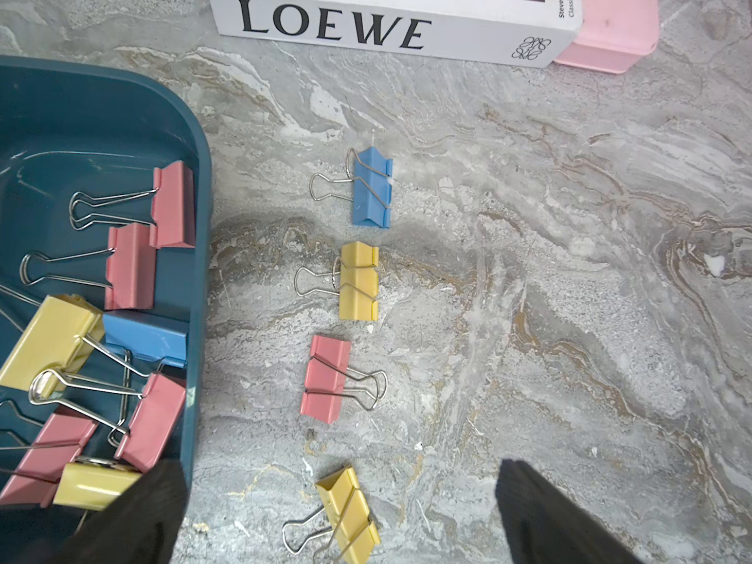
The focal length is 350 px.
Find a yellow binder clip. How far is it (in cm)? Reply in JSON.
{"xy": [344, 508], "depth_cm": 22.3}
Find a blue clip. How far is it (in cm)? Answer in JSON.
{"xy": [153, 336], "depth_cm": 21.6}
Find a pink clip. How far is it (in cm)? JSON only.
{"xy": [173, 203], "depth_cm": 22.5}
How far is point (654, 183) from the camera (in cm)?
30.6
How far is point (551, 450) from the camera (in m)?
0.266
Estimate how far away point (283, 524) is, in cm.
23.4
